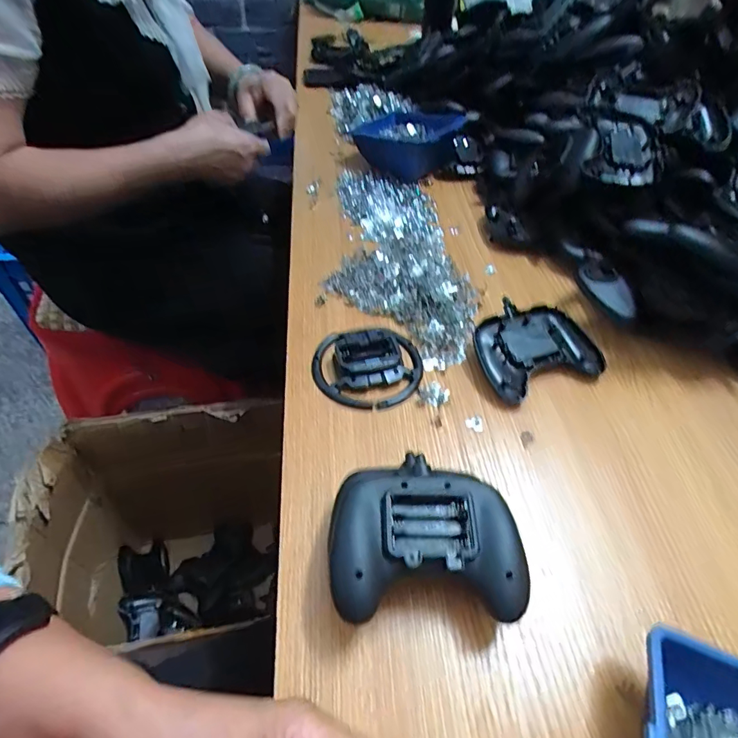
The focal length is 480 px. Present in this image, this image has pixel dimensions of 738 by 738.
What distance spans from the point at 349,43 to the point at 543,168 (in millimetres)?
777

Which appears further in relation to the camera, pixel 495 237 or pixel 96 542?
pixel 96 542

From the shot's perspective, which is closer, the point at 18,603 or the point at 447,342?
the point at 18,603

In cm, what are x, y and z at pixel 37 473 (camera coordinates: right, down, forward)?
(-47.3, 14.9, 67.9)

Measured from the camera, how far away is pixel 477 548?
295 millimetres

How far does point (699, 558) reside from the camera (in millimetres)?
355

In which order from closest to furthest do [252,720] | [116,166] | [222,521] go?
[252,720]
[116,166]
[222,521]

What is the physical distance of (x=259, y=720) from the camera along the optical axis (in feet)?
0.753

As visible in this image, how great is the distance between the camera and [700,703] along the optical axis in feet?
0.916

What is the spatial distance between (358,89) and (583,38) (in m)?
0.369

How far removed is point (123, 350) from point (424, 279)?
1.641ft

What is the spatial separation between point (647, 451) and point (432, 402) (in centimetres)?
18.7

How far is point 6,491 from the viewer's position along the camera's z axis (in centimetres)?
118.7

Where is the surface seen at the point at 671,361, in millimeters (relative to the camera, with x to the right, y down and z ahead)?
(306, -7, 481)

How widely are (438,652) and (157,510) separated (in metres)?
0.780

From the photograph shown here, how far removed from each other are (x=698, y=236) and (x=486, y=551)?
0.386 m

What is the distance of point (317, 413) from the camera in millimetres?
418

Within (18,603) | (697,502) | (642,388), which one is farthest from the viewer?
(642,388)

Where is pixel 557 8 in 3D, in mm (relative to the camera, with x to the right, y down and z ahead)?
(302, -579, 765)

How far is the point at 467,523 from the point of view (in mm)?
304

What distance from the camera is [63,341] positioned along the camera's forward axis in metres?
0.738

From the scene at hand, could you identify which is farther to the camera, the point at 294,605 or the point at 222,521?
the point at 222,521

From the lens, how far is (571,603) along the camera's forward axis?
33.0 cm
